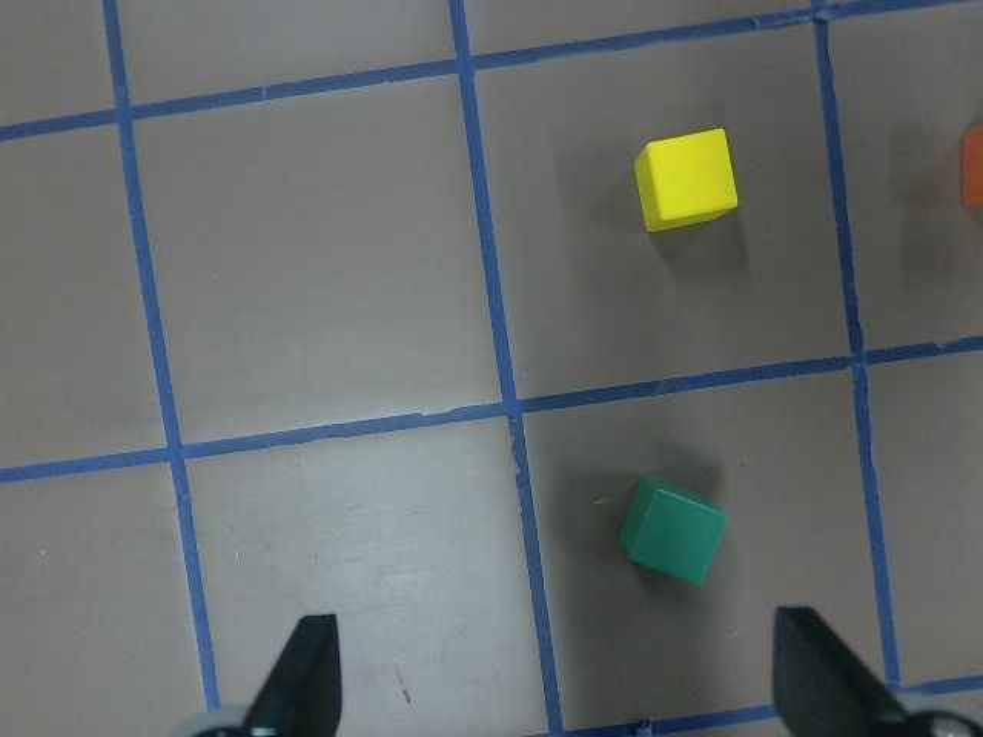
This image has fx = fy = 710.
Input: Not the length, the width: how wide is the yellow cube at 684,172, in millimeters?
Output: 57 mm
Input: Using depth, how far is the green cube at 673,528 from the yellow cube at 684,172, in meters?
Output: 0.221 m
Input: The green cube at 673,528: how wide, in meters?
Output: 0.058 m
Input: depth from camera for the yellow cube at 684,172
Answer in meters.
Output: 0.438 m
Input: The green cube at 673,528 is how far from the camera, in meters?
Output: 0.445 m
